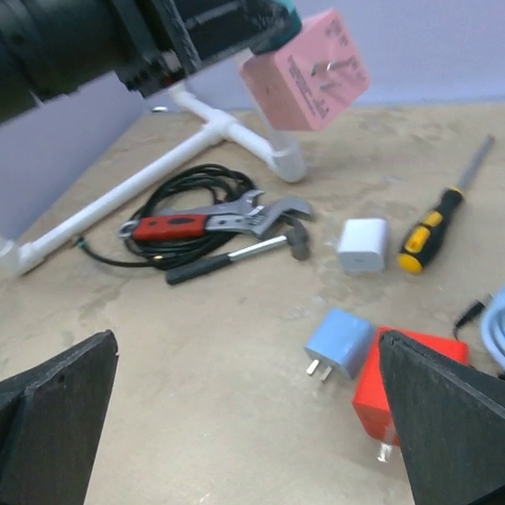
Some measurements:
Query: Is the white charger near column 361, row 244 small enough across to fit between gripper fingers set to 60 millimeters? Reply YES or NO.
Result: YES.
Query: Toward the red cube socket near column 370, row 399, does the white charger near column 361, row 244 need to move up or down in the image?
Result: down
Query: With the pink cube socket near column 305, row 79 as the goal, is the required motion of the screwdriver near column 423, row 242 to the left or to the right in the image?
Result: left
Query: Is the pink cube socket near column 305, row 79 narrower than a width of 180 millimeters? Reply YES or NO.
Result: YES.
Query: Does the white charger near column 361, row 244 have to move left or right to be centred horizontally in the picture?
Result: left
